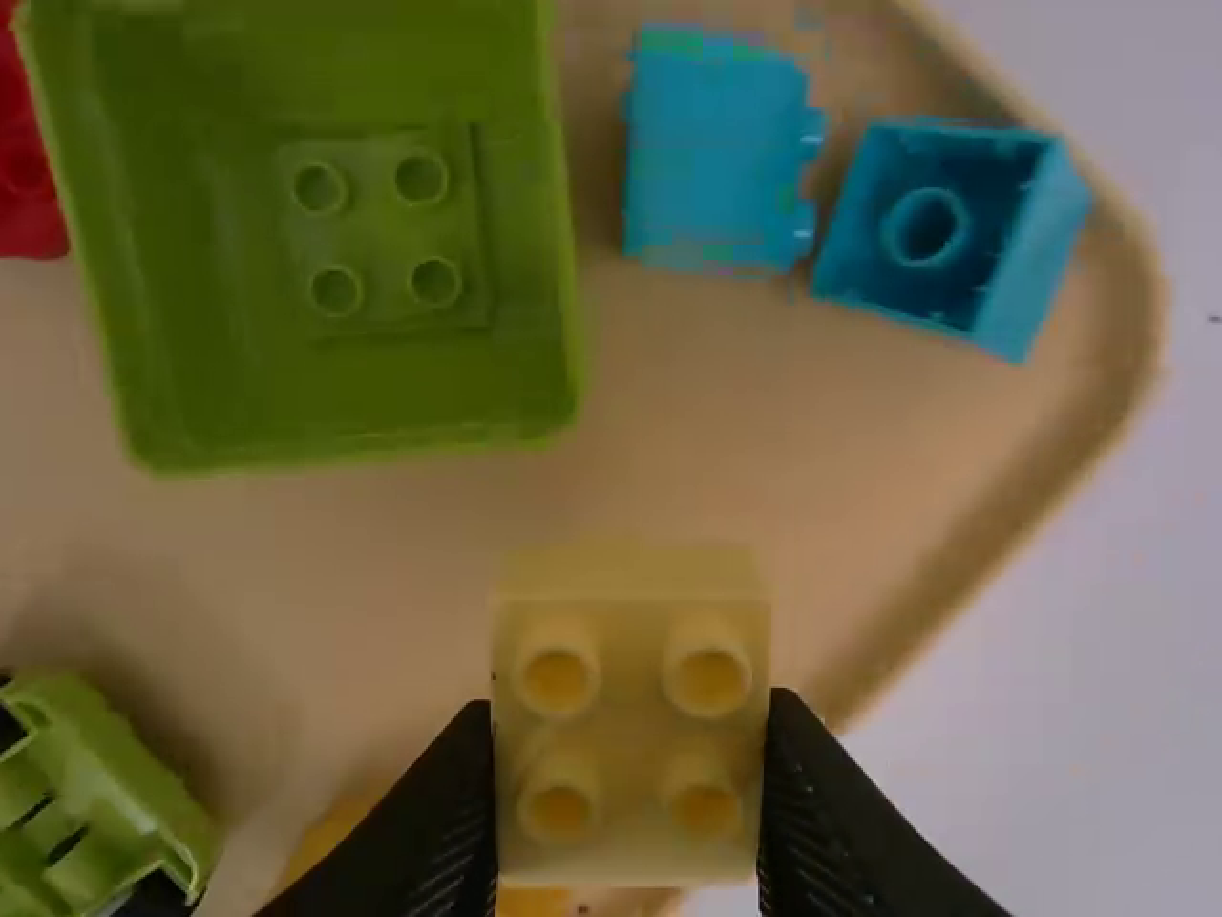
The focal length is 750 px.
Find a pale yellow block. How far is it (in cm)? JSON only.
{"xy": [631, 640], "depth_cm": 8.9}
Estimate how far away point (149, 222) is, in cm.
10.5
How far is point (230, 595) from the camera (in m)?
0.16
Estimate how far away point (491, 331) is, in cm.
12.5
